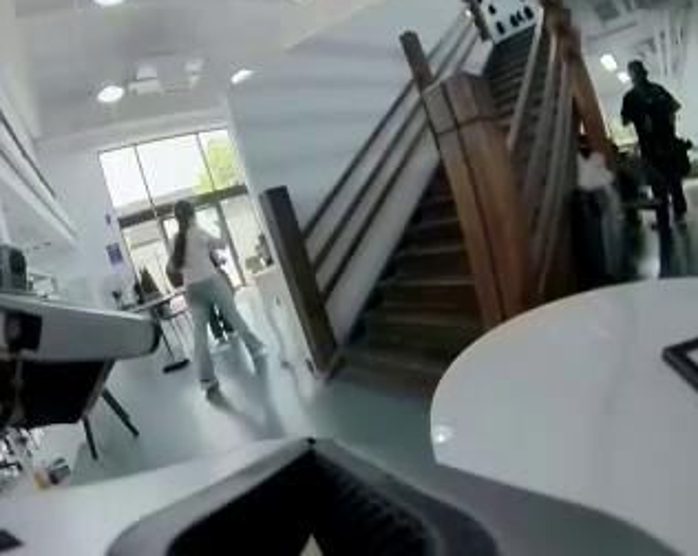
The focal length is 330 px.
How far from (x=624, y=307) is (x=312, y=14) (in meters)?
6.93

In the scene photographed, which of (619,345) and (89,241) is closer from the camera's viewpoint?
(619,345)

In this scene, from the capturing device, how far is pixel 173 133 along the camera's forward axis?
21.643ft

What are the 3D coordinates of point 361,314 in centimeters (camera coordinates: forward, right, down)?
(242.1, 9.1, 26.7)

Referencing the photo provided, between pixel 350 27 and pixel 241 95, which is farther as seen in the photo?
pixel 350 27

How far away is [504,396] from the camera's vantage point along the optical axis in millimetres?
364

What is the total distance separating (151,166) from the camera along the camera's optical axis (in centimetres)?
636.2

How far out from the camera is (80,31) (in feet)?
11.89

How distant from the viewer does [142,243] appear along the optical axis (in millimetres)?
6223

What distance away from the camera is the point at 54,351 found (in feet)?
0.47

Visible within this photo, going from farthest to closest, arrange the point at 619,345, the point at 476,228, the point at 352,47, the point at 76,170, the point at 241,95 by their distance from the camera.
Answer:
the point at 76,170 > the point at 352,47 > the point at 241,95 > the point at 476,228 > the point at 619,345

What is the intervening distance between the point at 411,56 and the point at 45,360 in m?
3.79

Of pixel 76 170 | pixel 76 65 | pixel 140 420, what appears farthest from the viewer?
pixel 76 170

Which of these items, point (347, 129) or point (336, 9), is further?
point (336, 9)

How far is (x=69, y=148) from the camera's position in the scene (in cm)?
525.3

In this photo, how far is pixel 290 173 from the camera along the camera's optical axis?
2206 mm

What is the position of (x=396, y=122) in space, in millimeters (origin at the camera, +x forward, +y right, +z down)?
(2848, 444, -1407)

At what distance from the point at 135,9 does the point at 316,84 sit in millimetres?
4374

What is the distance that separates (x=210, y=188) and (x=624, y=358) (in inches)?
312.57

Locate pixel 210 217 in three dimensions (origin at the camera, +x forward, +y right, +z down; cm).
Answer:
(709.5, -312.4, -138.9)

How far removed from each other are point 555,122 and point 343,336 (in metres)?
1.92

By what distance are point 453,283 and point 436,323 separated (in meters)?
0.27

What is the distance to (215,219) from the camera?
715.5 cm
